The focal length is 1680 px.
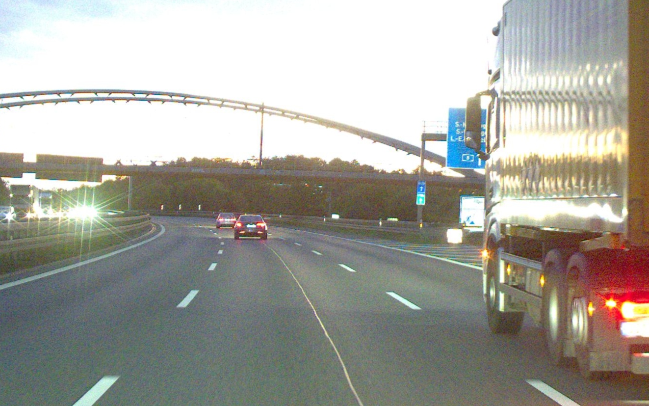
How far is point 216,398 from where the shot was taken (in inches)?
538

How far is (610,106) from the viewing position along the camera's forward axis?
1409 cm

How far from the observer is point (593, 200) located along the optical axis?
14.9 metres

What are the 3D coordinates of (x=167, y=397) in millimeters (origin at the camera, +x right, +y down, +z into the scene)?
(-1279, 1569, 13615)

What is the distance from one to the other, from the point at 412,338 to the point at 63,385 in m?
6.26

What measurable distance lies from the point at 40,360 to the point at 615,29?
271 inches

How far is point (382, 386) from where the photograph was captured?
14.6 metres

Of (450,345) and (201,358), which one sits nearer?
(201,358)

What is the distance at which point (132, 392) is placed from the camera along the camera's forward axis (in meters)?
14.1

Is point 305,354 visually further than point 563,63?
Yes

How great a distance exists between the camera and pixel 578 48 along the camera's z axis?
15.7m

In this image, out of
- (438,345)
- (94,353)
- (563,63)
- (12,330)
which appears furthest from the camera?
(12,330)

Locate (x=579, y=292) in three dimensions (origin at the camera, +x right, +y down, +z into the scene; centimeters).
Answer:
(242, 84, 1594)

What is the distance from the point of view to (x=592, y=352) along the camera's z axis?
15183 mm

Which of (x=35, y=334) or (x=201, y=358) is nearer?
(x=201, y=358)

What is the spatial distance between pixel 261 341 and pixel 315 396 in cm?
583

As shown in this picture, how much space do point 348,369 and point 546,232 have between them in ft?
10.5

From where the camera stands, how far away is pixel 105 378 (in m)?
15.1

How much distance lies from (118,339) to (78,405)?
6.43 metres

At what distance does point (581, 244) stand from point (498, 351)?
4.76 ft

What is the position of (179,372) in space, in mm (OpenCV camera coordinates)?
(-1379, 1594, 15917)

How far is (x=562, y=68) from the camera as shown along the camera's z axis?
54.6 feet

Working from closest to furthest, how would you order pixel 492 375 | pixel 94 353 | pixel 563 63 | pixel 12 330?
pixel 492 375, pixel 563 63, pixel 94 353, pixel 12 330
